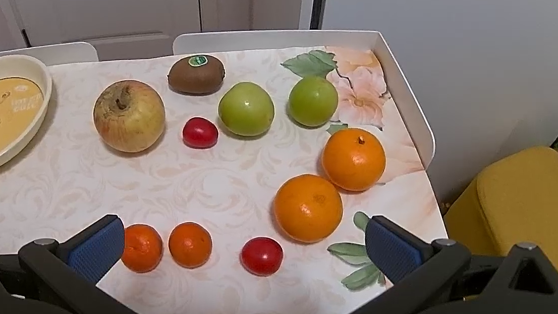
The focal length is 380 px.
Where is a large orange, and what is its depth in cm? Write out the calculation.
Position in the image: (308, 210)
Opposite edges: (292, 178), (323, 238)
Apparent size = √((323 − 292)² + (238 − 178)²) = 68 px
Actual size ≈ 5.6 cm
Depth = focal length × actual size ÷ apparent size = 380 × 5.6 ÷ 68 = 31.3 cm
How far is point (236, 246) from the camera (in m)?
0.312
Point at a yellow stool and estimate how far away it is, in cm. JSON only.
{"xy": [529, 196], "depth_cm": 70.1}
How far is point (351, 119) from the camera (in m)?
0.411
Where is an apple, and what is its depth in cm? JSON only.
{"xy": [129, 112], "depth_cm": 34.0}
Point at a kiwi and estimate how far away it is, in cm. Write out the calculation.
Position in the image: (193, 75)
Opposite edges: (168, 74), (224, 74)
Apparent size = 224 − 168 = 56 px
Actual size ≈ 6.5 cm
Depth = focal length × actual size ÷ apparent size = 380 × 6.5 ÷ 56 = 44.1 cm
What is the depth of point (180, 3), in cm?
135.0
